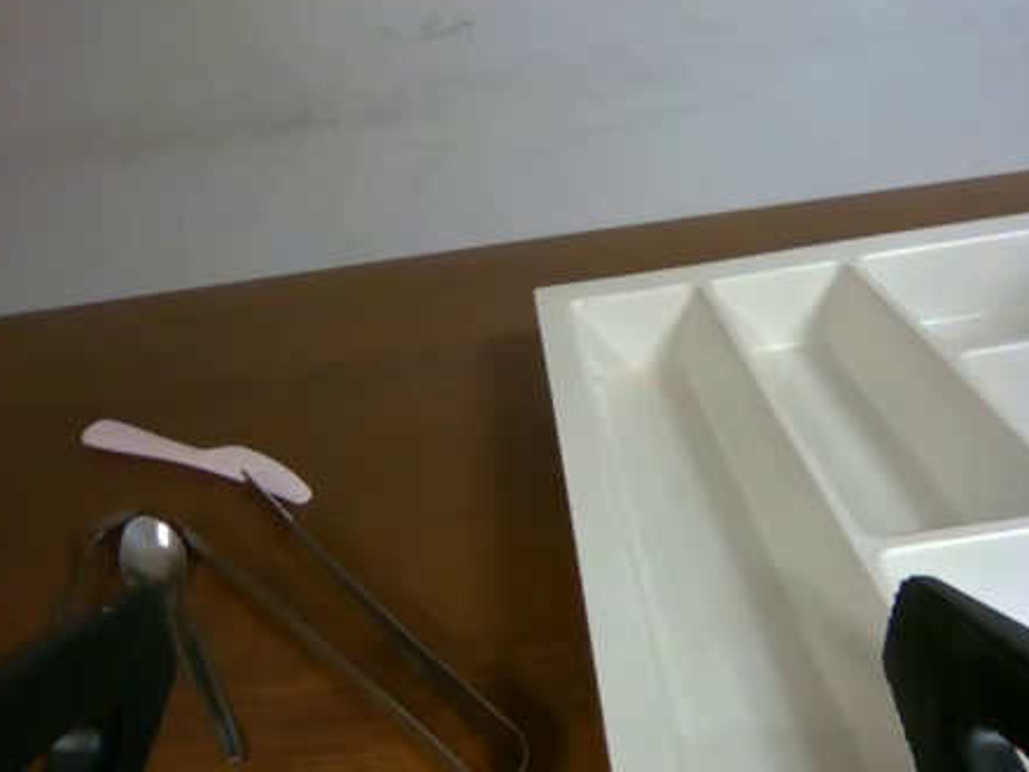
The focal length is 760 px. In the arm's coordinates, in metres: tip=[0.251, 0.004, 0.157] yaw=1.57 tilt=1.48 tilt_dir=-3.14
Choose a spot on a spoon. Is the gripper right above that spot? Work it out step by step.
Spoon: pixel (150, 546)
Where the gripper would land: below the image
Error right in the image ≈ -0.195 m
Error up in the image ≈ 0.184 m
Image right, in the arm's axes = (cos(yaw), sin(yaw)) = (cos(1.57), sin(1.57)) = (0.001, 1.000)
Image up, in the arm's axes = (-sin(yaw), cos(yaw)) = (-1.000, 0.001)
Move = error right × image right + error up × image up = -0.195 × (0.001, 1.000) + 0.184 × (-1.000, 0.001) = (-0.184, -0.195) m
Goal = tip + move = (0.251, 0.004) + (-0.184, -0.195) = (0.067, -0.191) m
Length of the move = √((-0.184)² + (-0.195)²) = 0.268 m
Lined up (within 0.02 m)? 0.268 ≥ 0.02, so no
